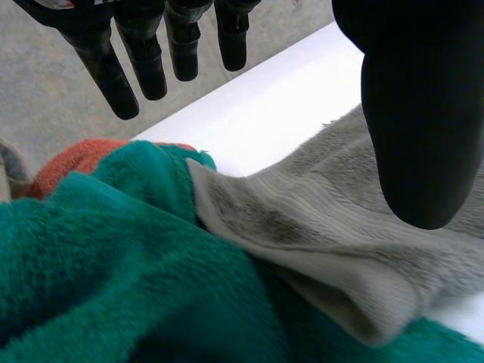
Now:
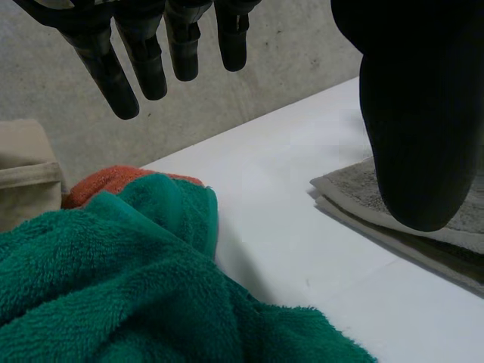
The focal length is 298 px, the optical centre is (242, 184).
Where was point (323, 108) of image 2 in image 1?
[313, 53]
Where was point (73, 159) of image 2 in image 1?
[41, 145]
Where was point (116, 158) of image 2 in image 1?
[90, 138]
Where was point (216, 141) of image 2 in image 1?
[200, 104]
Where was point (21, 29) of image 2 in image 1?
out of view
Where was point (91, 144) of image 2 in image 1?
[58, 125]
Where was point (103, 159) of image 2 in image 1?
[76, 140]
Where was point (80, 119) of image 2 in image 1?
[40, 98]
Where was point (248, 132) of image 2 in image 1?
[234, 90]
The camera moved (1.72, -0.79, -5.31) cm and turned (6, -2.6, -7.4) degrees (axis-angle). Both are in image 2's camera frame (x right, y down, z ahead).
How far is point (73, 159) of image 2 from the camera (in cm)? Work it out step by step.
Same point in image 1: (41, 145)
Lens distortion: small
Without the rotation = (41, 145) rotated by (-6, 2.6, 7.4) degrees = (67, 153)
Parallax in x = 67 - 73 = -6 px, too small to triangulate
Estimated depth ≈ 62.9 cm
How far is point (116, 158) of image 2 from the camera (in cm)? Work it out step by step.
Same point in image 1: (90, 138)
Lens distortion: small
Without the rotation = (90, 138) rotated by (-6, 2.6, 7.4) degrees = (113, 153)
Parallax in y = 153 - 158 = -5 px, too small to triangulate
Estimated depth ≈ 65.7 cm
